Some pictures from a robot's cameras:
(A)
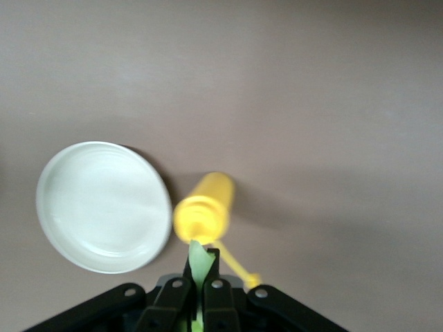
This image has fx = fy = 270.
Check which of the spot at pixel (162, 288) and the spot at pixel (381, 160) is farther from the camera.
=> The spot at pixel (381, 160) is further.
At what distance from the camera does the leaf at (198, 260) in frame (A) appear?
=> 14 centimetres, roughly.
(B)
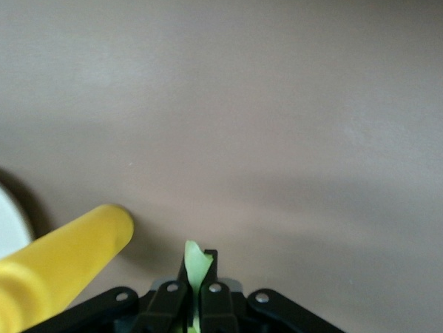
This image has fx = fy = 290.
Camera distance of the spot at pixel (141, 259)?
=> Around 28 centimetres.
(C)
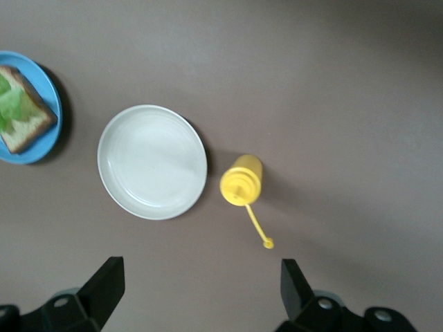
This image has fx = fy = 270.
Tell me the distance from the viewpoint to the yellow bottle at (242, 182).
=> Roughly 30 centimetres from the viewpoint.
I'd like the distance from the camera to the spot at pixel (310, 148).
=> The depth is 43 centimetres.
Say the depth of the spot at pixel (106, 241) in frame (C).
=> Around 53 centimetres.
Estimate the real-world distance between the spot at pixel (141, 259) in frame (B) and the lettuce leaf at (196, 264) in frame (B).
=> It's about 16 centimetres.
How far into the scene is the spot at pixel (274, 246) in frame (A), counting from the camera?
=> Around 39 centimetres.
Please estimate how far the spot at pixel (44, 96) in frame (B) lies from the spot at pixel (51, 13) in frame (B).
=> That's roughly 7 centimetres.
